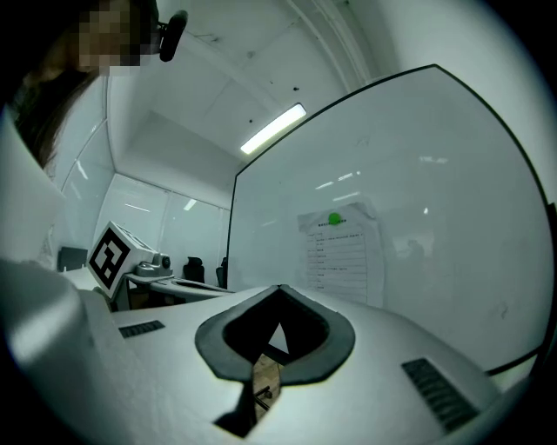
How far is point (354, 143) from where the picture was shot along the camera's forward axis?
1.066 feet

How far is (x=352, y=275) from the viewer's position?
265 mm

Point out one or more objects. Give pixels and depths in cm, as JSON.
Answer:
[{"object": "sheet", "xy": [342, 254], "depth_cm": 29.4}]

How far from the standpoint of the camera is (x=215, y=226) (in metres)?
2.65

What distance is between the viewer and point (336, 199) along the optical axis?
338 millimetres

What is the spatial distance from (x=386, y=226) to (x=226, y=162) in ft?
12.05

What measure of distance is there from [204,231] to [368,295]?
9.217 ft

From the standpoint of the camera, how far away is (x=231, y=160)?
3255mm

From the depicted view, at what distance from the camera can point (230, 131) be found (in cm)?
248.9

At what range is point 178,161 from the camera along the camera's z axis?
223.3 centimetres

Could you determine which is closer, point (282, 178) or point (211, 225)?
point (282, 178)

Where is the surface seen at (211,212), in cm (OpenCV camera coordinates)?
(-148.3, -17.1, 263.9)

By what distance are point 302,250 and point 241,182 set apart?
59.2 cm

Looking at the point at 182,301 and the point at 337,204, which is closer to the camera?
the point at 182,301

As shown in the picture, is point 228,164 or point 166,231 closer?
point 166,231

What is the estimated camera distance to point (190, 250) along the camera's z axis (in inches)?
84.36

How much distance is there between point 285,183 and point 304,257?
285 mm

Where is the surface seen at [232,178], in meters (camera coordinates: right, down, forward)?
(-1.223, -1.088, 3.218)
